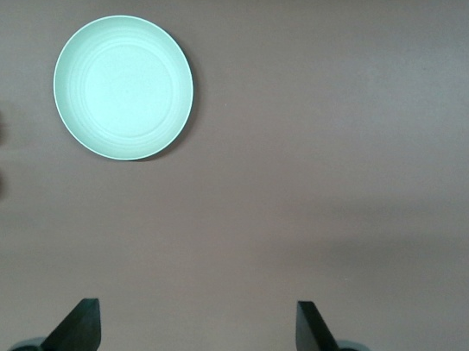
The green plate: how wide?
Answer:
228 millimetres
